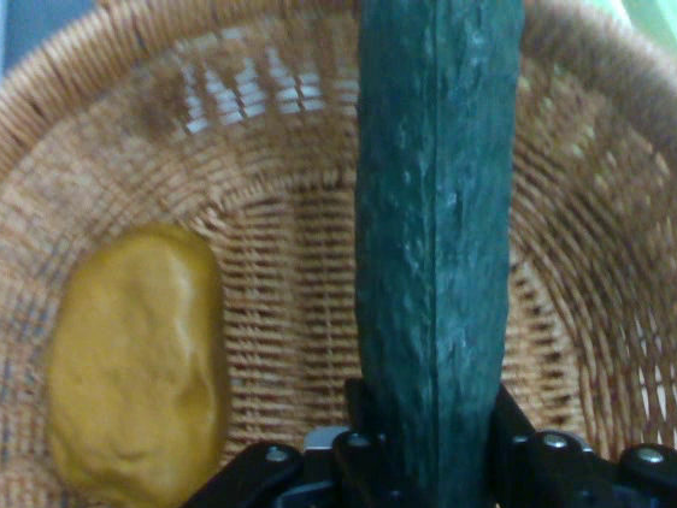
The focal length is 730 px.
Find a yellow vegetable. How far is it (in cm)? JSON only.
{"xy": [136, 370], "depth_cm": 22.1}
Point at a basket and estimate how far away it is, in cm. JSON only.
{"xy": [200, 114], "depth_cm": 26.7}
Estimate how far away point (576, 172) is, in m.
0.239
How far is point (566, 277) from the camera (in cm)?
25.1
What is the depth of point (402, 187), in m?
0.146
